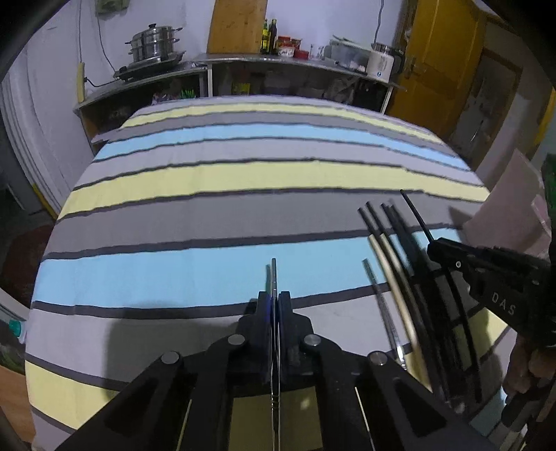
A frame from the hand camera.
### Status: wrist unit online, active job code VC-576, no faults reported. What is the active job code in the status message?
The active job code is VC-576.

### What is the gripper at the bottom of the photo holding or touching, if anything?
It seems to be holding a thin, shiny metal stick upright between its black fingers.

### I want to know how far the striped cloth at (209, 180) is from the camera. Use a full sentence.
The z-distance from the camera to the striped cloth at (209, 180) is 19.1 cm.

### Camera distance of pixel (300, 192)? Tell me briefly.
The depth of pixel (300, 192) is 19.2 cm.

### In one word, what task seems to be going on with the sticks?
Sorting

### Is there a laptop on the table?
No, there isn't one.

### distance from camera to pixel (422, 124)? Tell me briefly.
Pixel (422, 124) appears at a camera distance of 117.8 cm.

